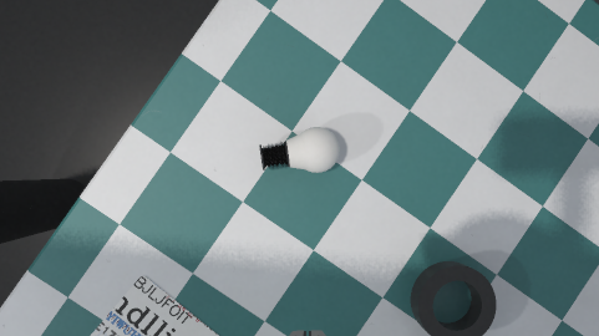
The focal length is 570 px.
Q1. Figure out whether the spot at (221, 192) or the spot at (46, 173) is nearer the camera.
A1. spot at (221, 192)

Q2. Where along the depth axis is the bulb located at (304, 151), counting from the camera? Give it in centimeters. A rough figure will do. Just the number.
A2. 35

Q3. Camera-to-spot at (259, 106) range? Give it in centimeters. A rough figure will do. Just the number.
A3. 37

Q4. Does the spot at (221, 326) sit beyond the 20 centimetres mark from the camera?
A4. Yes.

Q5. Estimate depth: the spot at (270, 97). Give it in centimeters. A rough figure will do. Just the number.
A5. 37

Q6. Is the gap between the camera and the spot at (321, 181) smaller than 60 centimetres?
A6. Yes.

